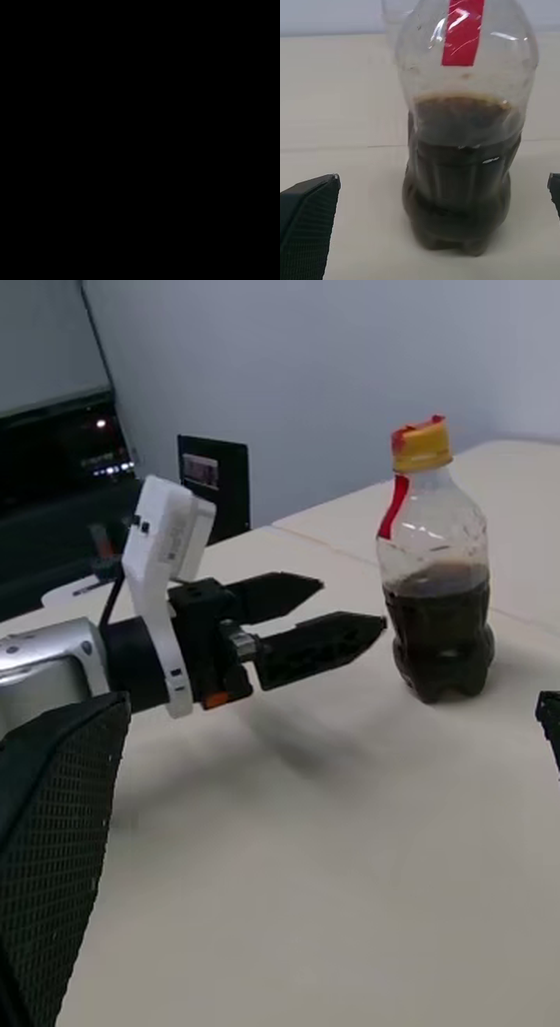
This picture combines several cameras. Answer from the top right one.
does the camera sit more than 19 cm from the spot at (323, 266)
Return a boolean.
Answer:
False
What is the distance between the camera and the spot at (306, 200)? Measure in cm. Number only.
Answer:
7.5
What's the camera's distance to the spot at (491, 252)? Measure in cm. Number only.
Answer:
17.8
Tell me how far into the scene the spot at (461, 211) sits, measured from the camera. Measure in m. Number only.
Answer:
0.156
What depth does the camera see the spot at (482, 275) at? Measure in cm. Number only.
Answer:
16.5
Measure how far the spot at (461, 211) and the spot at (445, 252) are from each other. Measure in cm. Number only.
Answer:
4.0
